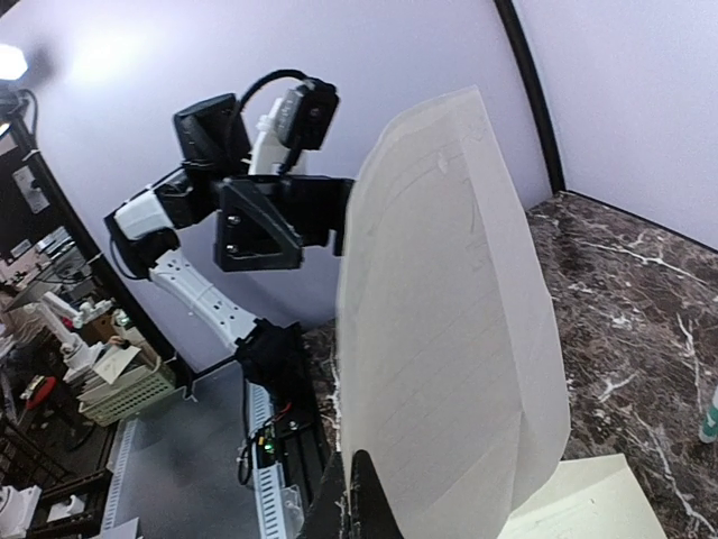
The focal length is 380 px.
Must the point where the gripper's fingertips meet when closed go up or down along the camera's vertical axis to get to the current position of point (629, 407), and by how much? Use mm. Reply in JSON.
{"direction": "down", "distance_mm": 112}

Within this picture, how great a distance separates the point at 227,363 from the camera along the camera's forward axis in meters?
0.829

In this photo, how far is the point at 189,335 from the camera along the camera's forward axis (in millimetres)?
800

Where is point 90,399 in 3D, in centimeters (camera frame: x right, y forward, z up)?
(-62.3, 74.8, -31.0)

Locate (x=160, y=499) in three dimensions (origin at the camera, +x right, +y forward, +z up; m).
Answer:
(-0.330, 0.539, -0.402)

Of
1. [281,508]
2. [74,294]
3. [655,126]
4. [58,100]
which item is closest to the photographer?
[281,508]

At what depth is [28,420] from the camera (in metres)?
2.532

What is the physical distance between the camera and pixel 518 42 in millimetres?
693

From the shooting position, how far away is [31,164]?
551 mm

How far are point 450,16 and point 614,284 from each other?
1.998ft

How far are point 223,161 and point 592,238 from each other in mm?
656

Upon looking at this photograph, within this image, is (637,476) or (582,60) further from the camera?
(582,60)

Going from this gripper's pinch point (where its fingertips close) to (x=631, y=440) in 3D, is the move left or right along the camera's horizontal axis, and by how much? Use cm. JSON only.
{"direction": "right", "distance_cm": 31.9}

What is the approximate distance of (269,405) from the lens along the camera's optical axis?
0.647 metres

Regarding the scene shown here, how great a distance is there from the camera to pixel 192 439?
2.130 ft

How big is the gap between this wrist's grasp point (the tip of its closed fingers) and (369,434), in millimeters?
10

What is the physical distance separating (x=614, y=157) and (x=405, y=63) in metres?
0.466

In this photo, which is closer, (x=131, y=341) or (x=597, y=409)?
(x=597, y=409)

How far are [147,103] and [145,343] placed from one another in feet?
1.704

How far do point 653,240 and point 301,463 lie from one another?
707 millimetres

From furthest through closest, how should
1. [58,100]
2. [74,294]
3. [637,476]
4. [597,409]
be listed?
[74,294] → [58,100] → [597,409] → [637,476]

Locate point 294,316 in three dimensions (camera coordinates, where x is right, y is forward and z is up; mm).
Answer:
(-119, 833, -100)

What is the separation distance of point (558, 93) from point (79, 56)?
0.985 meters

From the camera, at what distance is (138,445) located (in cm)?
69.7

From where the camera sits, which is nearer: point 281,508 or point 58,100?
point 281,508

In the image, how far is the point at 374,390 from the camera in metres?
0.100

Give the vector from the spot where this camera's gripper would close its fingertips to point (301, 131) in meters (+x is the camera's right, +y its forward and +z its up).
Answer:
(-0.036, 0.178, 0.154)
